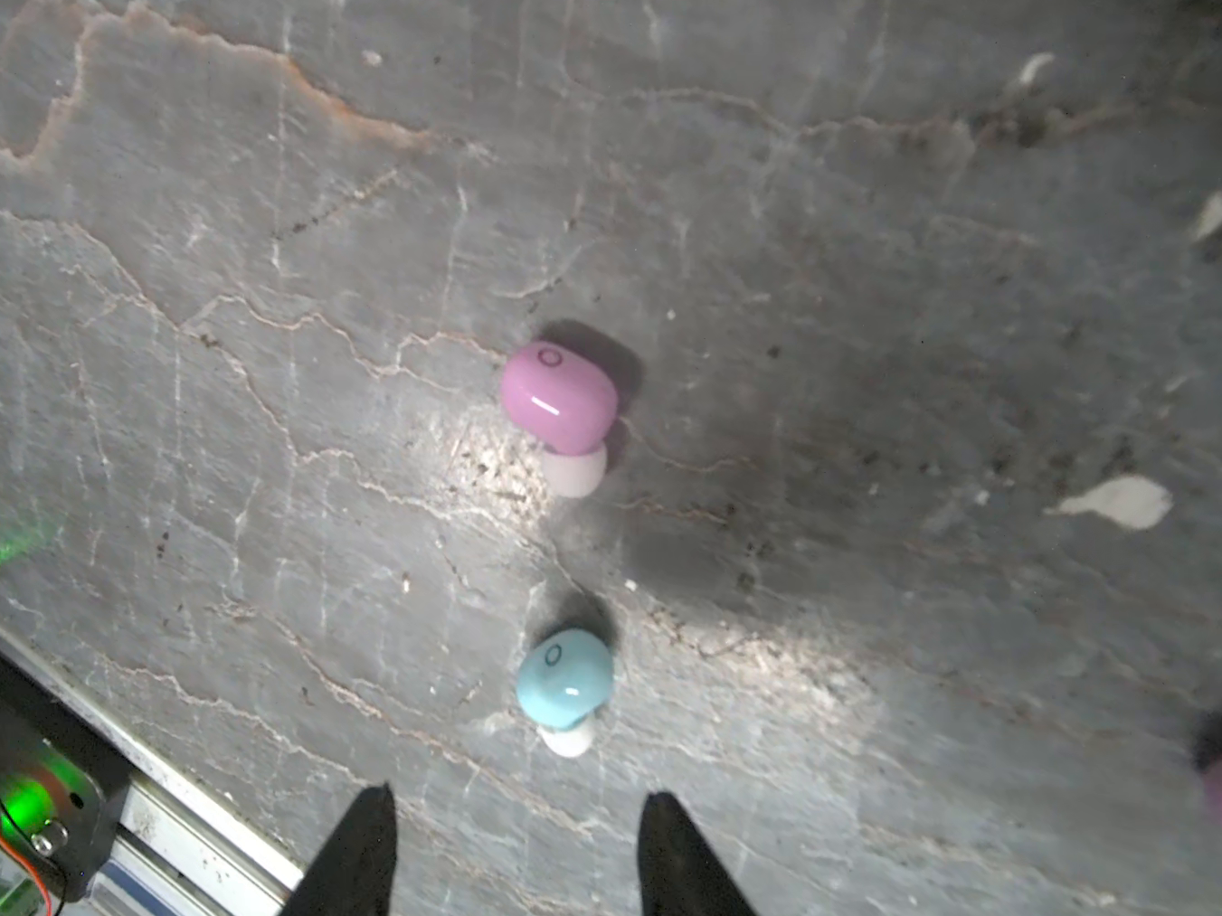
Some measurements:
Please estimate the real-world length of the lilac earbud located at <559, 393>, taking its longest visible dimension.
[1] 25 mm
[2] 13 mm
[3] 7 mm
[1]

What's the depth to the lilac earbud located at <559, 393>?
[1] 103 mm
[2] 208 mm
[1]

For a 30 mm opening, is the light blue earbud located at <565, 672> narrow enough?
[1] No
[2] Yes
[2]

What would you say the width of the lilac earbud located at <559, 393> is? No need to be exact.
16 mm.

